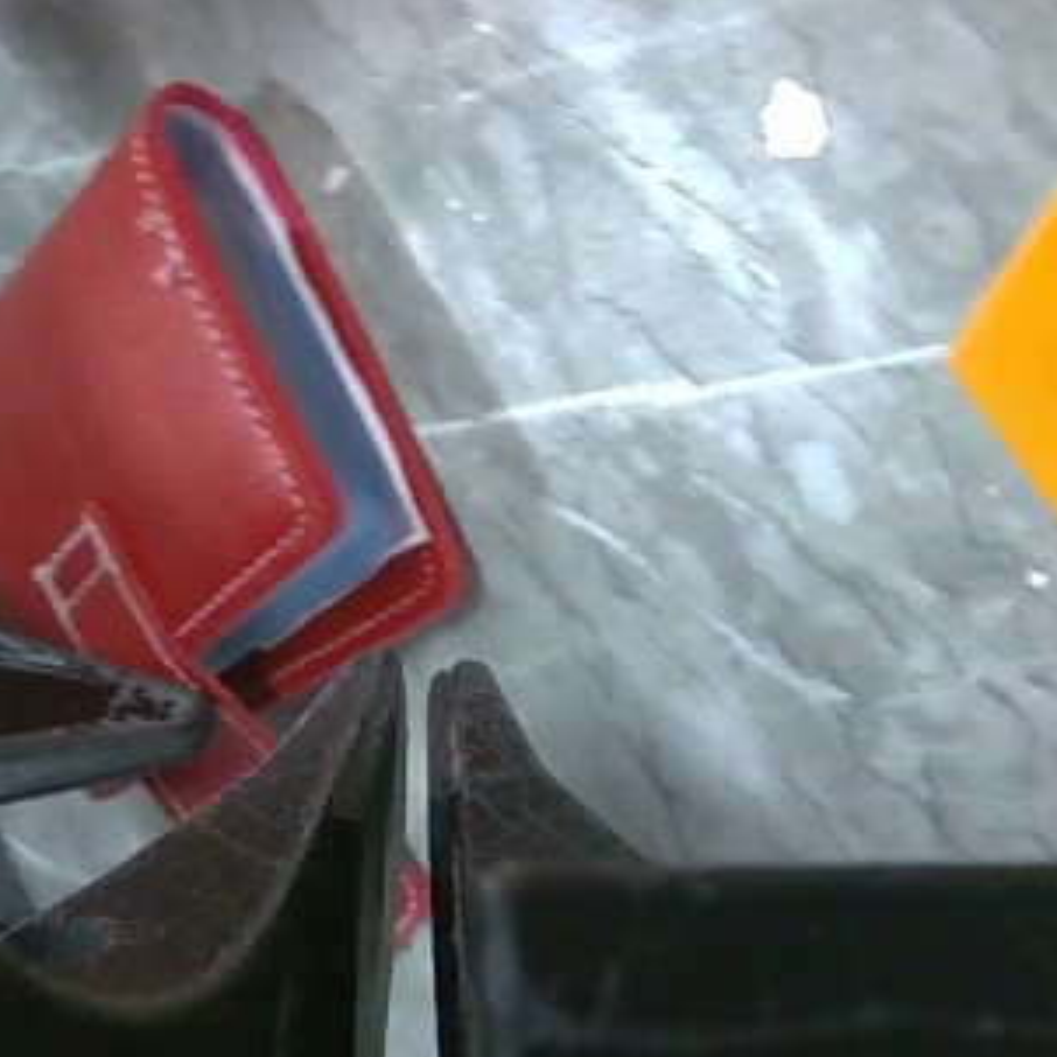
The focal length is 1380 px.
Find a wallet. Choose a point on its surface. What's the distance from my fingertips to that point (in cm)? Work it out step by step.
Where the fingertips would meet: at (442, 670), depth ≈ 14.9 cm
Wallet: at (159, 470), depth ≈ 19.1 cm
Forward = object depth - fingertip depth = 19.1 - 14.9 = 4.2 cm
Right of the fingertips ≈ -4.0 cm
Down from the fingertips ≈ -2.3 cm
Distance = √(forward² + right² + down²) = √(4.2² + (-4.0)² + (-2.3)²) = 6.2 cm
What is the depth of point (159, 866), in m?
0.090
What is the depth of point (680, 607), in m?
0.173
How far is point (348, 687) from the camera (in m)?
0.135
